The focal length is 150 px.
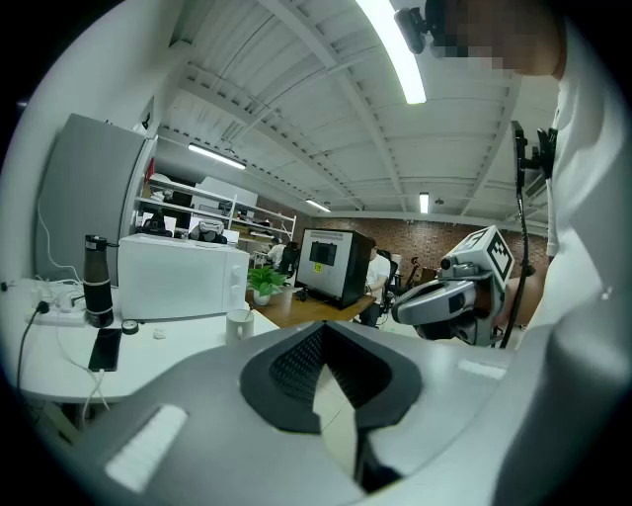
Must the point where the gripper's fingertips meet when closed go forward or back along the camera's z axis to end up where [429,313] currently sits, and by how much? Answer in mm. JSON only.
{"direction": "forward", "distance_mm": 31}

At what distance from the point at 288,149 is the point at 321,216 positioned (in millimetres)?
3438

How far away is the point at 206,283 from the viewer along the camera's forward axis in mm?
447

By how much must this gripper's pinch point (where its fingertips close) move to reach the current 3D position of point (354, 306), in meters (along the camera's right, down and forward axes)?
(0.233, 0.327, 0.867)

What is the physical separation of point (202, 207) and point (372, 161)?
4589mm

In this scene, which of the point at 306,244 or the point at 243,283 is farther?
the point at 306,244

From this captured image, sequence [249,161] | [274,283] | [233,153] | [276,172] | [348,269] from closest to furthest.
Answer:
[274,283]
[348,269]
[233,153]
[249,161]
[276,172]

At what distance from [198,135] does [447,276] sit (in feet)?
13.256

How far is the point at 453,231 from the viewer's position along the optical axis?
3538mm

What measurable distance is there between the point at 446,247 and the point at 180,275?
5.329m

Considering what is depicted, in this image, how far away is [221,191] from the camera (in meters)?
3.811

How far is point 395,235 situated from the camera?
4.447 metres

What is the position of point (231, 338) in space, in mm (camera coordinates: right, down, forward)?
(-248, 248, 355)

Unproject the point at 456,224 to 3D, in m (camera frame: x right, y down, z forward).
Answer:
(4.127, -0.805, 3.501)

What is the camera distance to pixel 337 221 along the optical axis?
5.473 meters

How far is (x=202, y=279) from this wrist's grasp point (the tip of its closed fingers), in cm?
52.4

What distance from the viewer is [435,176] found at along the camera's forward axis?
8.093 ft

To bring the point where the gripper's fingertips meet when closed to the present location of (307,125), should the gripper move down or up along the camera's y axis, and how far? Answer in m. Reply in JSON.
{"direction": "up", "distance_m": 2.045}

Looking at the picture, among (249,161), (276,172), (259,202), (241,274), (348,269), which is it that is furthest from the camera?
(259,202)

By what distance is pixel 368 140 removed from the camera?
2.067 m

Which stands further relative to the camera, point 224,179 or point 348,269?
point 224,179

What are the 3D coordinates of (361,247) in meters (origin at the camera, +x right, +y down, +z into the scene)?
(0.285, -0.027, 0.967)

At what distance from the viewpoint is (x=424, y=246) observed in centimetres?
398.0

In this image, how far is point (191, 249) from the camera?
0.397 meters

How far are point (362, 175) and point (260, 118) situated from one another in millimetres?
2489

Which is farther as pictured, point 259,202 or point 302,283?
point 259,202

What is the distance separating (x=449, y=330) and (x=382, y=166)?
336.0cm
